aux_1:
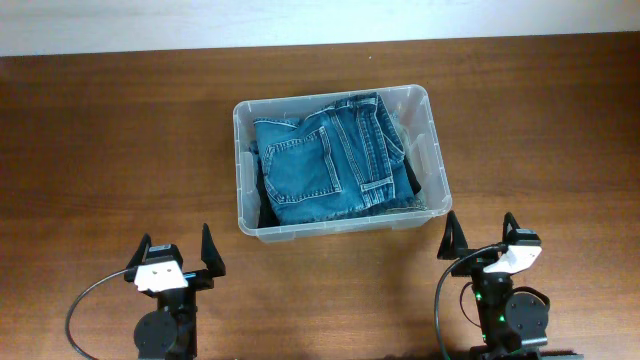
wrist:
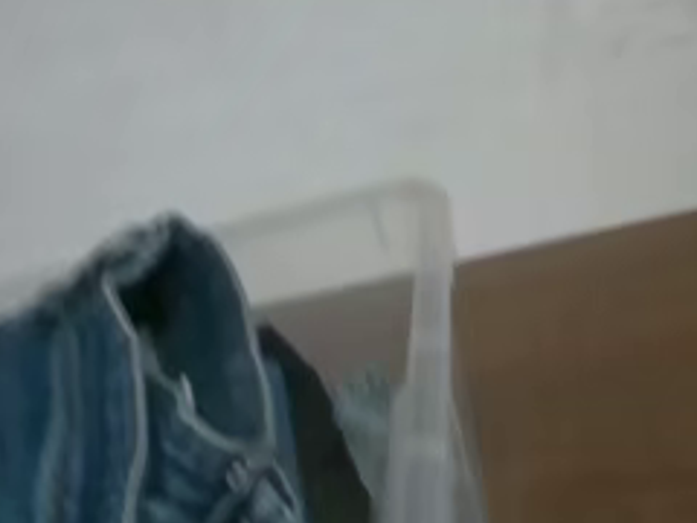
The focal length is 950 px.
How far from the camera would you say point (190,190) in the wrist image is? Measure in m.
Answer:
0.651 m
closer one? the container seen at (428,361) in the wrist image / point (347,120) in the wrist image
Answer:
the container seen at (428,361) in the wrist image
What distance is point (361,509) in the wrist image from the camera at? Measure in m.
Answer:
0.327 m
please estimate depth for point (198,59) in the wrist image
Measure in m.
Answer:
0.613 m
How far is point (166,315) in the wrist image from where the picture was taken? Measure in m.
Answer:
0.370 m
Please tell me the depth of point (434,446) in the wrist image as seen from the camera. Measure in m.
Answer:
0.218 m
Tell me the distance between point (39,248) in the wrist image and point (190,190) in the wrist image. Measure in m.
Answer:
0.118 m
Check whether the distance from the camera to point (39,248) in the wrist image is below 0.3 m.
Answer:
no
